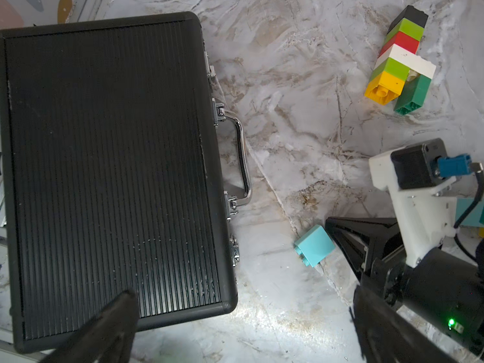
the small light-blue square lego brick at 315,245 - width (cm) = 4.2
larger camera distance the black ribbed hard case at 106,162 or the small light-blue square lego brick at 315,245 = small light-blue square lego brick
